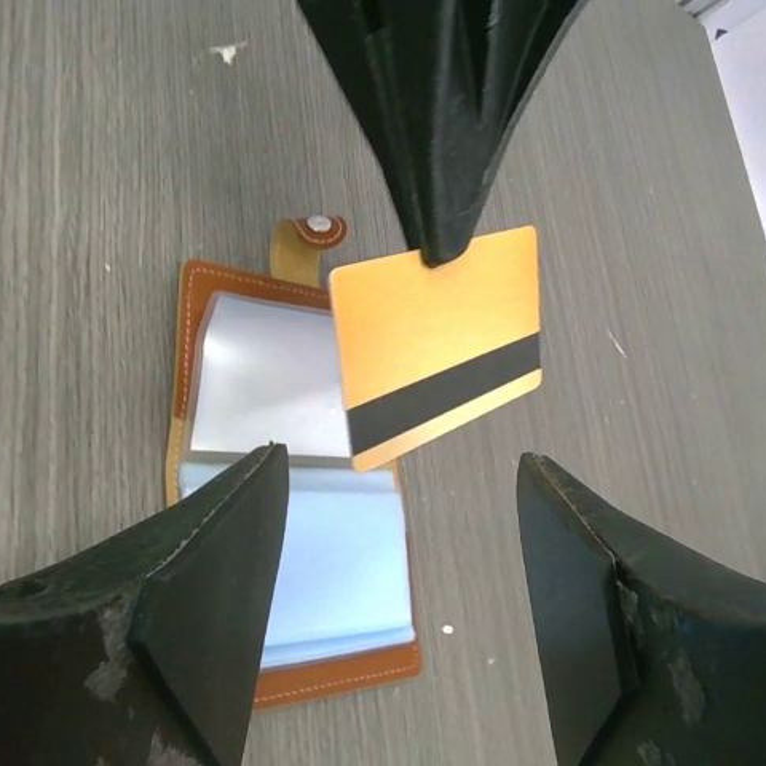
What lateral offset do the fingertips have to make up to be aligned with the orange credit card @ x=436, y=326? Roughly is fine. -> right by 1 cm
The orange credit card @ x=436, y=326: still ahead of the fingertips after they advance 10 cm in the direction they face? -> no
